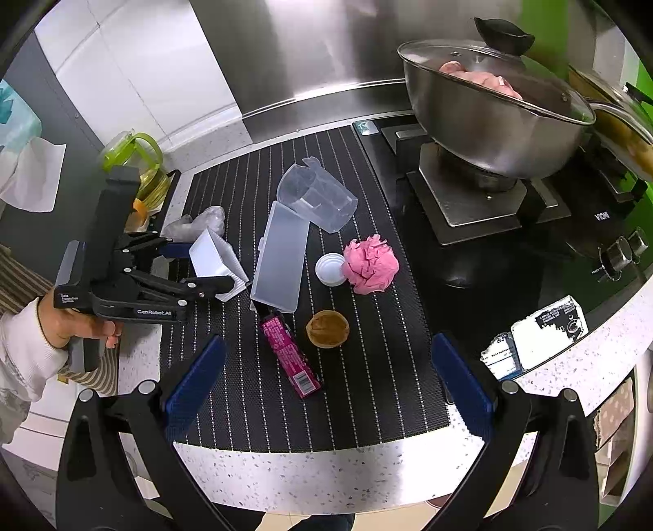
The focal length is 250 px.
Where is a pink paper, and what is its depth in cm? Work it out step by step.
Pixel: (370, 266)
Edges: (342, 271), (396, 258)
Size in pixels = sqrt((396 - 342)^2 + (271 - 258)^2) = 56 px
Real size: about 5.0 cm
Distance from the camera = focal length * real size / size in pixels = 250 * 5.0 / 56 = 22.3 cm
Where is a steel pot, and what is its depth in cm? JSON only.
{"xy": [461, 108], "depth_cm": 15.0}
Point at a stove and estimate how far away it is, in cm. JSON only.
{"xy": [495, 248], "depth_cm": 22.3}
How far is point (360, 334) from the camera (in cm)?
22.1
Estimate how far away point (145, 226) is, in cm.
35.8
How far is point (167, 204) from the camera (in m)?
0.385
